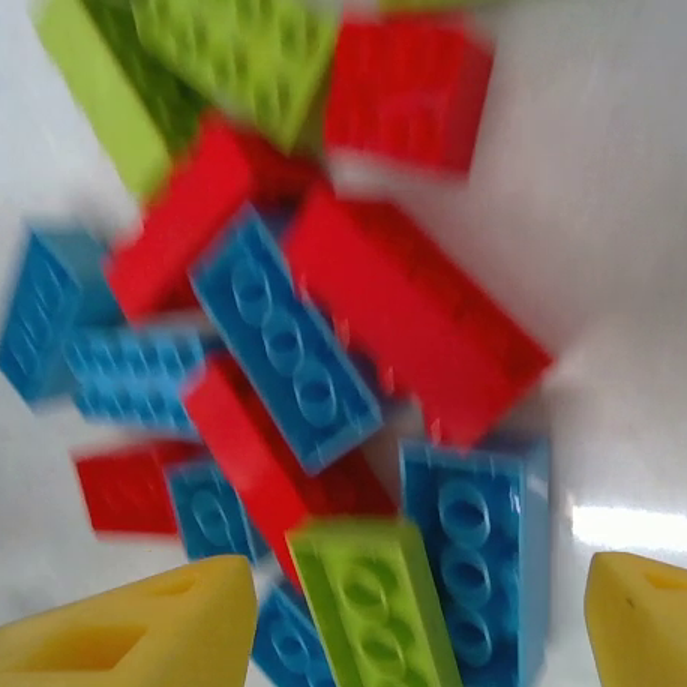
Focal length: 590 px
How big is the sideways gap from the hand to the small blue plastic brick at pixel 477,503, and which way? Right 1.4 centimetres
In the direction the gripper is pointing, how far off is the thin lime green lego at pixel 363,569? 3.1 centimetres
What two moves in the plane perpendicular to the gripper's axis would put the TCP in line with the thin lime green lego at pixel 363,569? Left 1.2 centimetres and down 2.9 centimetres
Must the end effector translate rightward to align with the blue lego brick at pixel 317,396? Nope
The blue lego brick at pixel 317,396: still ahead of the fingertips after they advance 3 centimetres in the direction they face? Yep
